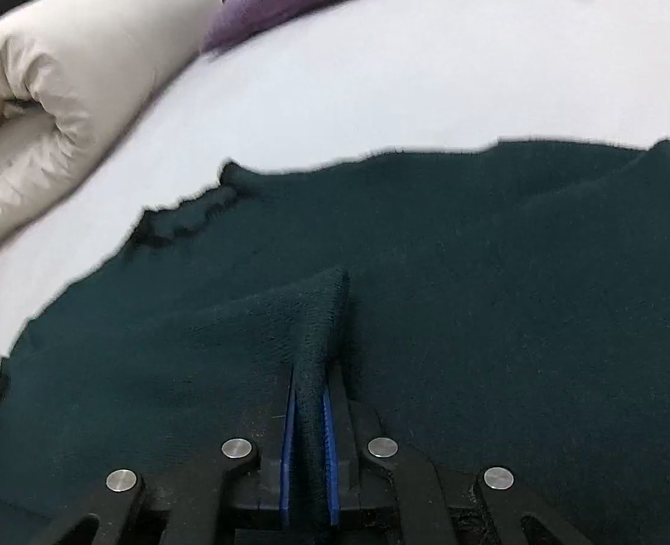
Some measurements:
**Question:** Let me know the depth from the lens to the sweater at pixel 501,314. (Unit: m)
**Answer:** about 0.104 meters

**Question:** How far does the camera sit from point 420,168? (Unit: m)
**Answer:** about 0.154 meters

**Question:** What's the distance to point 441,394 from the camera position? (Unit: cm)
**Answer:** about 9.7 centimeters

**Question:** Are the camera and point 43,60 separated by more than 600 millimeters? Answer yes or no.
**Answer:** no

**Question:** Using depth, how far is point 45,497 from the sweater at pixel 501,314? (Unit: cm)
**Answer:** about 21.5 centimeters

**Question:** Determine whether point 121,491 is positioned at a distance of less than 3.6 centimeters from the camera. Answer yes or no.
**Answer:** no

